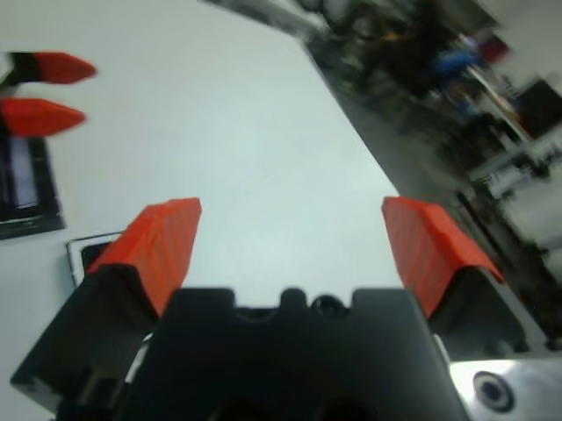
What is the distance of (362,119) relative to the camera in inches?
103.91

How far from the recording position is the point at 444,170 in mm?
3086

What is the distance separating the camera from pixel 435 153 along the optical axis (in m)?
3.23

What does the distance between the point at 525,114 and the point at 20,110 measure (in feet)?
13.77

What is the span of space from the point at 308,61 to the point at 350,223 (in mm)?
575

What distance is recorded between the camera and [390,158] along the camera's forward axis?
8.089 feet

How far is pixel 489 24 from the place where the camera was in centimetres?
353.2

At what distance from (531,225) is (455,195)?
709mm

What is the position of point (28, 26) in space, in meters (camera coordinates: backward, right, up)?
(-0.338, -0.360, 0.277)

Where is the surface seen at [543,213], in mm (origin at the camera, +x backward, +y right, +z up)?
(-2356, 2324, 125)

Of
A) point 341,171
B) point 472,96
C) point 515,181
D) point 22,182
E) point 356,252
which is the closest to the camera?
point 22,182

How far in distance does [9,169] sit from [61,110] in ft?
0.30

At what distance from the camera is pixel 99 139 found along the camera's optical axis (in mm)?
310

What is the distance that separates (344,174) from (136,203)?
385mm

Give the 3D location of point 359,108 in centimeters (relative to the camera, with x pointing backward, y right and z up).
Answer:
(-277.5, 74.4, 126.2)

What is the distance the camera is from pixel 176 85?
16.87 inches

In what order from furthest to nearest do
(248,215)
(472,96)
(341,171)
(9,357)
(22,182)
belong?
(472,96)
(341,171)
(248,215)
(22,182)
(9,357)

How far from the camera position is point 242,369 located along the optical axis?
45mm

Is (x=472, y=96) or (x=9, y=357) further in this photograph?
(x=472, y=96)

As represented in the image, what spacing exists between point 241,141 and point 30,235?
29.8 centimetres

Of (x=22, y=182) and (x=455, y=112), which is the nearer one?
(x=22, y=182)

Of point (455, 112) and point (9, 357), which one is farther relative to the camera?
point (455, 112)

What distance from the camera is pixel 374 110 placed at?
2.96 metres
